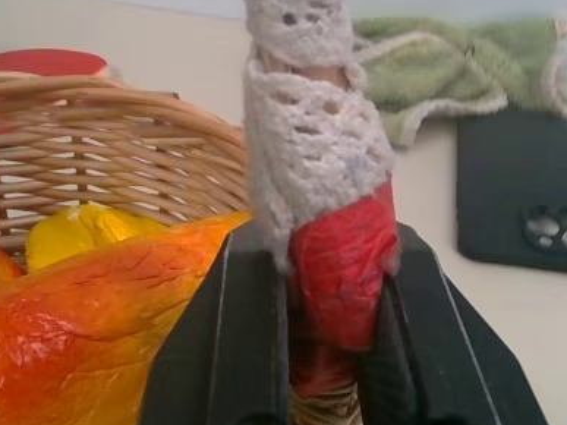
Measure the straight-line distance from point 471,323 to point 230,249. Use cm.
3.0 centimetres.
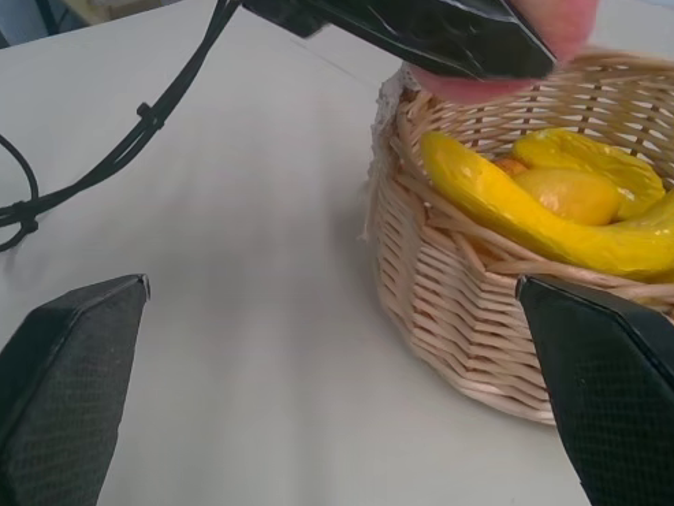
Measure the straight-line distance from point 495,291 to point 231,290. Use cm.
15.6 centimetres.
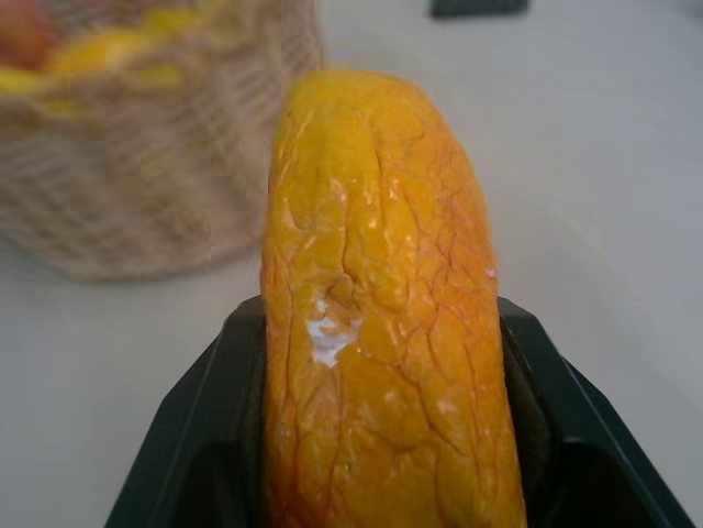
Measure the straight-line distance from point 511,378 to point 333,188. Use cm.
3.9 centimetres.
